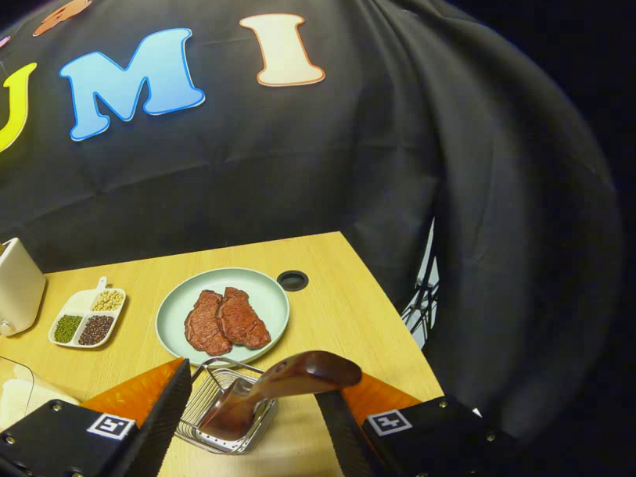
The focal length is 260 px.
- the spot at pixel (350, 227) depth value: 710 mm
- the wooden tabletop at (356, 322) depth value: 363 mm
- the spot at pixel (167, 130) depth value: 440 mm
